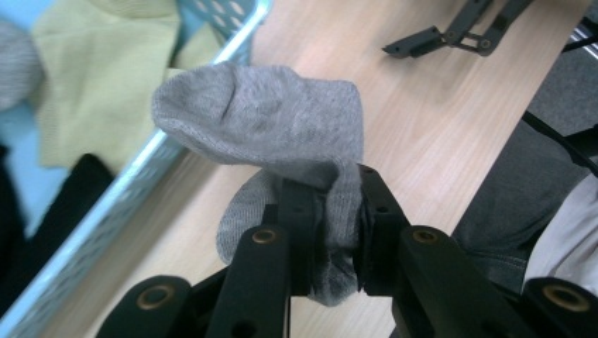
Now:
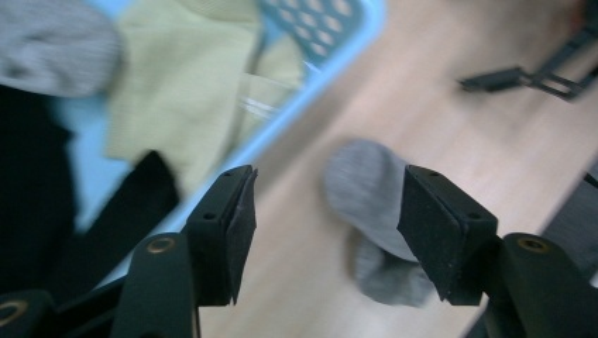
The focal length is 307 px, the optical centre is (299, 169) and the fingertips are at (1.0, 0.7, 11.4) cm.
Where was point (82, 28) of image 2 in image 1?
out of view
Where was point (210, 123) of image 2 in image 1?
[141, 120]
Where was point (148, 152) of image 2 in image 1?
[83, 156]
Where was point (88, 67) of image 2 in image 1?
[4, 80]
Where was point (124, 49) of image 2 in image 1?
[40, 59]
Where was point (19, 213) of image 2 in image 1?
out of view
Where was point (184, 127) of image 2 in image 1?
[115, 128]
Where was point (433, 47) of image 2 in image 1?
[358, 18]
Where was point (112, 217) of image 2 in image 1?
[55, 223]
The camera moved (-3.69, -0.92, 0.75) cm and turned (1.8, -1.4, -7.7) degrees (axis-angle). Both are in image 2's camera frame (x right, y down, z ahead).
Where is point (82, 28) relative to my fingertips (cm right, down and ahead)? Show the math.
In image 1: out of view, so can't triangulate
Estimated depth ≈ 18.0 cm
Right of the camera ≈ -12.9 cm
Down from the camera ≈ -8.3 cm
Offset = (right, down, depth) - fingertips = (-12.9, -8.3, 18.0) - (1.0, 0.7, 11.4) = (-13.9, -9.0, 6.6) cm
Is that point where the fingertips would close? no
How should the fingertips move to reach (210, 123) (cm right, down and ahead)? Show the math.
In image 1: (141, 120)
Lens distortion: small
With the camera's turn undone = (141, 120) rotated by (-1.8, 1.4, 7.7) degrees = (158, 111)
Disparity in x = 158 - 210 = -52 px
Pixels from centre = 158 - 299 = -141 px
Depth = (focal length × move right - pixels from centre × move ahead) / disparity = (307 × (-3.69) - (-141) × 0.75) / (-52) = (-1132.83 - (-105.75)) / (-52) = -1027.08 / (-52) = 19.8 cm
Right of the camera = (x - centre x) × depth / focal length = (210 - 299) × 19.8 / 307 = -5.7 cm
Down from the camera = (y - centre y) × depth / focal length = (123 - 169) × 19.8 / 307 = -3.0 cm
Offset = (right, down, depth) - fingertips = (-5.7, -3.0, 19.8) - (1.0, 0.7, 11.4) = (-6.7, -3.7, 8.4) cm
Is that point where the fingertips would close? no
